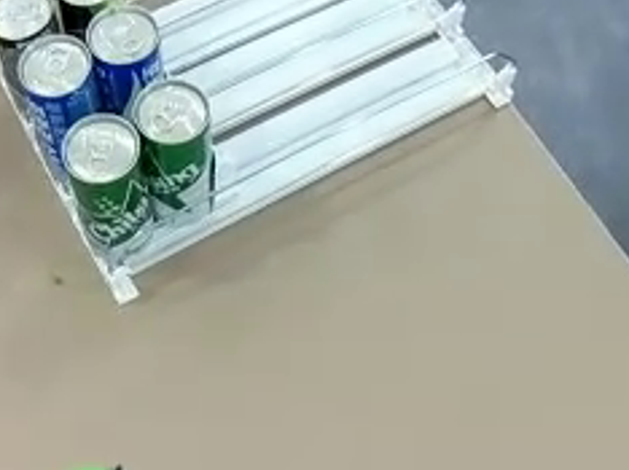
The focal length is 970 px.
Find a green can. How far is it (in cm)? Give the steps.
Pixel: (173, 116)
Opposite edges: (142, 154), (210, 137)
Size in pixels = √((210 − 142)² + (154 − 137)²) = 70 px
Real size ≈ 4.9 cm
Depth = focal length × real size / size in pixels = 970 × 4.9 / 70 = 67.9 cm
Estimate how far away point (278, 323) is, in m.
0.729
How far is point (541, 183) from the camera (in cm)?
80.7
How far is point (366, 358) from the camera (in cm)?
72.5
